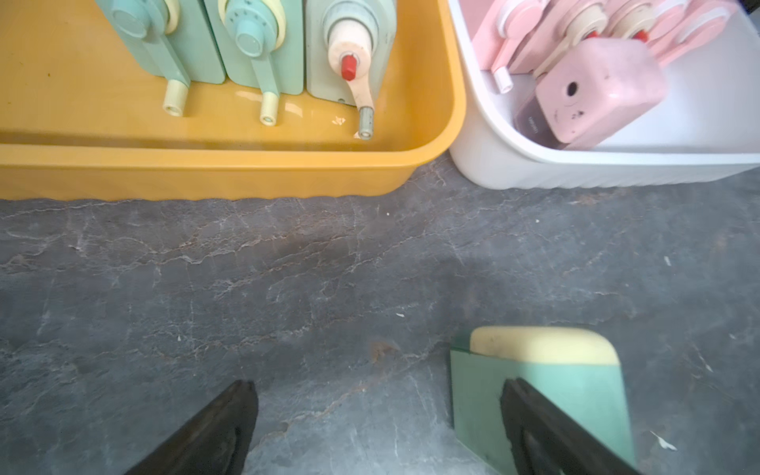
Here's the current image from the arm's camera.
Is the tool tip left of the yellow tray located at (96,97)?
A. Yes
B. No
B
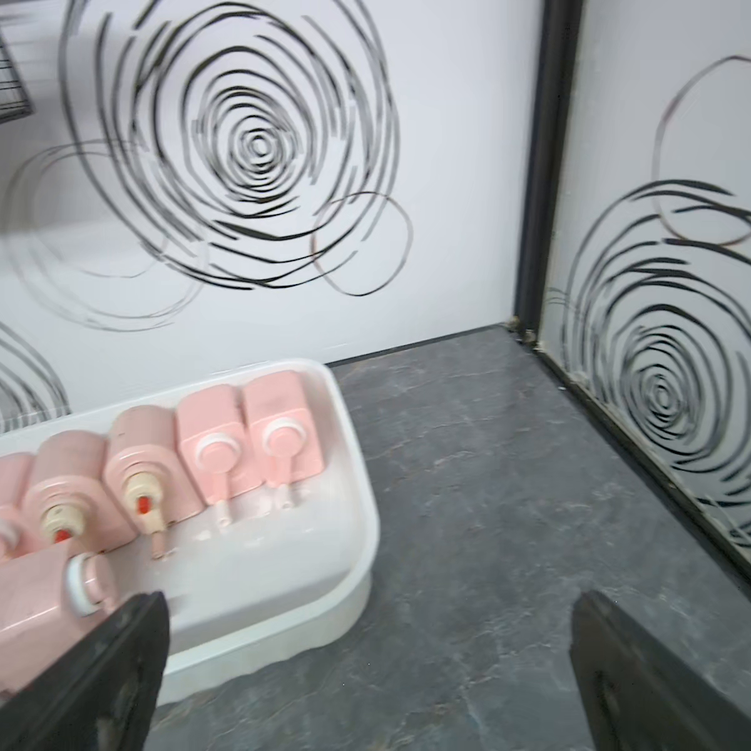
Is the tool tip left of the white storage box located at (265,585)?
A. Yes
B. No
B
